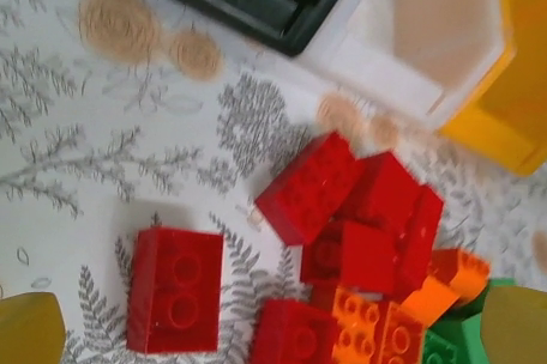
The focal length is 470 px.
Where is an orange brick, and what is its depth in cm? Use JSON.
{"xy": [433, 299], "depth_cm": 27.4}
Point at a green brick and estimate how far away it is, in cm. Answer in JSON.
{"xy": [463, 333], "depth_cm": 27.2}
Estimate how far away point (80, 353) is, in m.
0.18
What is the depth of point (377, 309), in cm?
24.5
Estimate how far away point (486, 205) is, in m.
0.38
